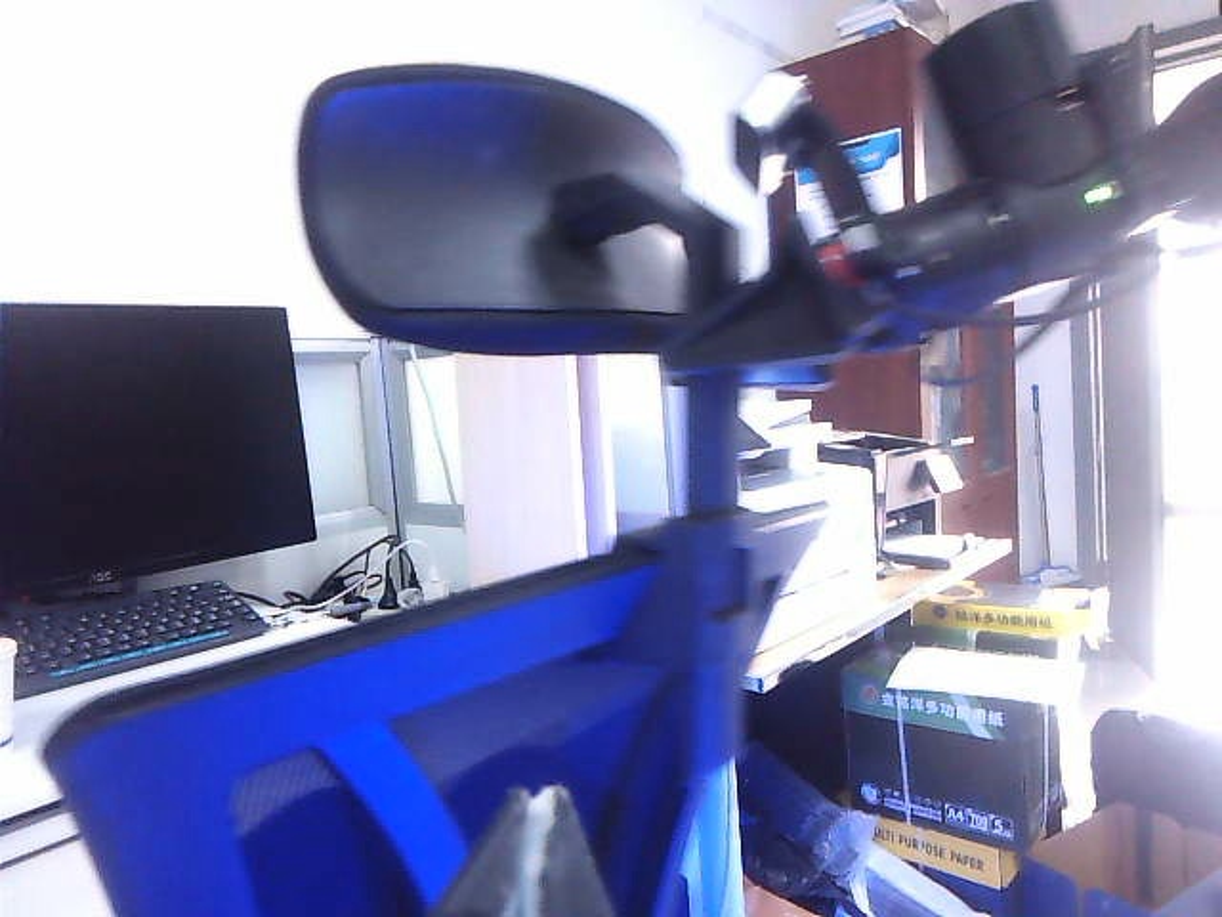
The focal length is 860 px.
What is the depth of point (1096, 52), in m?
0.357
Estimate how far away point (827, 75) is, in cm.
238.4
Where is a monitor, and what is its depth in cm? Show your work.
Location: (155, 444)
Opposite edges: (157, 306), (157, 570)
Size in the image = 570 - 306 = 264 px
Actual size ~ 33.5 cm
Distance = focal length * actual size / size in the image = 860 * 33.5 / 264 = 109.1 cm
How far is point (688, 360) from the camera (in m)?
0.385
